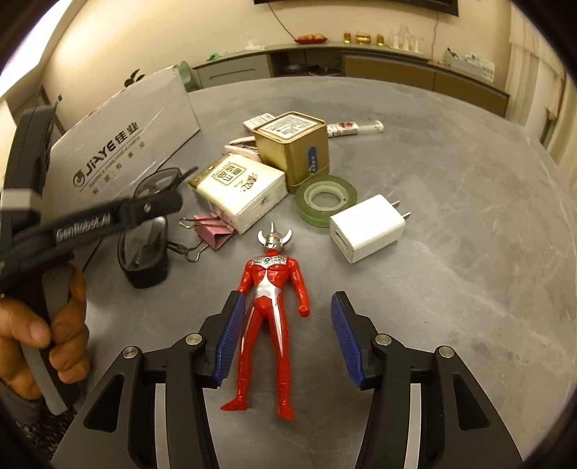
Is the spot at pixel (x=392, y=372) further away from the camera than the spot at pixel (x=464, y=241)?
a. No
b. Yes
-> a. No
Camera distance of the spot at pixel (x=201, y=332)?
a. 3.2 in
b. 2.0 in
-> a. 3.2 in
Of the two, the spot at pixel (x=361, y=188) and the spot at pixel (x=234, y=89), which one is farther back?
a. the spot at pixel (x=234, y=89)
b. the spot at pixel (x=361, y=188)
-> a. the spot at pixel (x=234, y=89)
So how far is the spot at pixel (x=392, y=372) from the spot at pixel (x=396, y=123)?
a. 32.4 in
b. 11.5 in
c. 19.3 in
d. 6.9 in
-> b. 11.5 in
